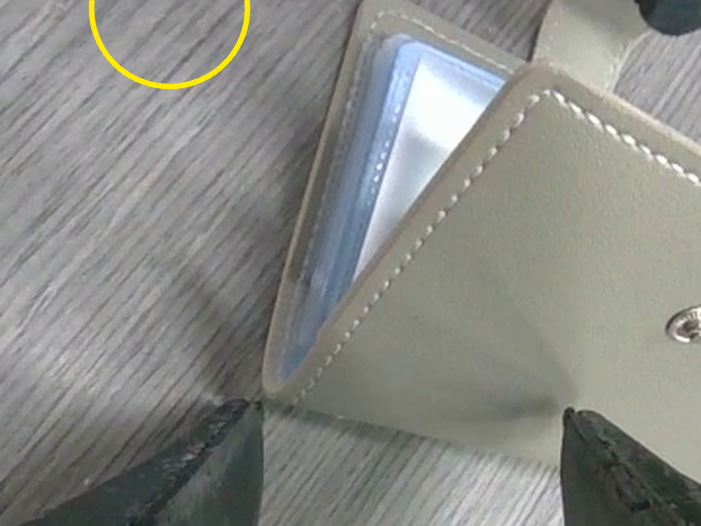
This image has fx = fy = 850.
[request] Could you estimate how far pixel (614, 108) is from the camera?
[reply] 10.2 cm
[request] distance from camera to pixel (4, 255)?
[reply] 13.8 cm
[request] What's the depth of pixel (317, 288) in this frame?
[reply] 15.9 cm
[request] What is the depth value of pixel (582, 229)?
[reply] 11.7 cm
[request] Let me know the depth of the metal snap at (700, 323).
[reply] 13.2 cm
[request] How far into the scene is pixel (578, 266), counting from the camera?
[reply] 12.2 cm
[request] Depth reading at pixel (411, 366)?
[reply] 14.2 cm
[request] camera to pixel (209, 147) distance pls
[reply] 15.3 cm
